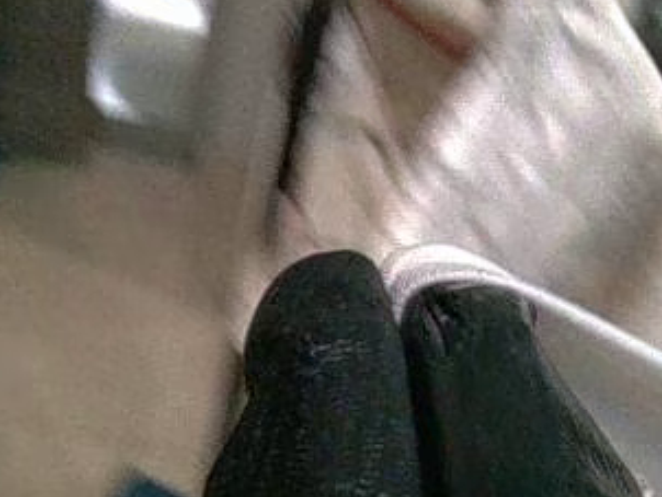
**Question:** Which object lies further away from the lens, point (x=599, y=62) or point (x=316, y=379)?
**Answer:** point (x=599, y=62)

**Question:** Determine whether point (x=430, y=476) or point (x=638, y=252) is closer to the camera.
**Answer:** point (x=430, y=476)

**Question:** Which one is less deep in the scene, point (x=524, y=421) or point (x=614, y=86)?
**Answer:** point (x=524, y=421)

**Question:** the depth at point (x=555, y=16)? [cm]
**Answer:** 51.1cm

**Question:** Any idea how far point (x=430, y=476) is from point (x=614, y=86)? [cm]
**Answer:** 47.4cm

